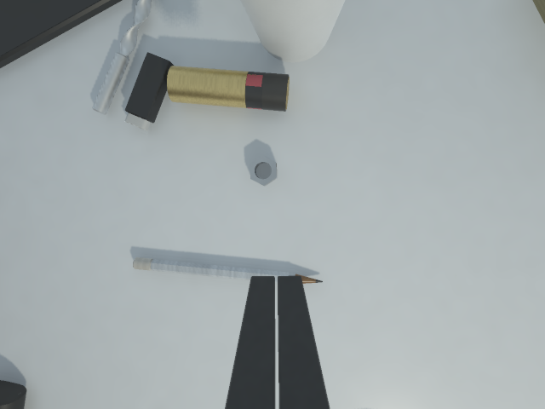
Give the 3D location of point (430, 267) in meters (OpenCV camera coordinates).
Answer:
(0.097, 0.038, 0.210)

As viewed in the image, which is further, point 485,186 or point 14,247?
point 14,247

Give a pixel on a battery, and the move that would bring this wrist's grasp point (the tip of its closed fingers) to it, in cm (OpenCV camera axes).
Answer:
(228,88), offset (-2.6, -9.8, 8.5)

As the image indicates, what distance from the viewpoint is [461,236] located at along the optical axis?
0.208 m

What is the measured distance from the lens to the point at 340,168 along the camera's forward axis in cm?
21.2

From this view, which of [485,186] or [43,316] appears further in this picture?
[43,316]

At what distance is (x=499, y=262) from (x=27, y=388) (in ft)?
1.041

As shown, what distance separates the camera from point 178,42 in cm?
21.7

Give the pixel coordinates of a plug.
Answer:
(148, 91)

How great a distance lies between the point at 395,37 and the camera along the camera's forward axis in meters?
0.207

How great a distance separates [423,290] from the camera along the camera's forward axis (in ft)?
0.690

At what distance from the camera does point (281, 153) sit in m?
0.214

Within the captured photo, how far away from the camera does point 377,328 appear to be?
0.699 feet

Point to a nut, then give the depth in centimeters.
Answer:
(255, 166), 20.7 centimeters

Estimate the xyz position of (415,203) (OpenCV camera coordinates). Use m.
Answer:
(0.088, -0.001, 0.209)

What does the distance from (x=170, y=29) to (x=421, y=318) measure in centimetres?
24.0

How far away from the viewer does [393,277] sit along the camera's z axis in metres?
0.211

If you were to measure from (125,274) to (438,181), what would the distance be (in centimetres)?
20.7

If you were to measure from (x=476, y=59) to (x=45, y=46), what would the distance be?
272 millimetres
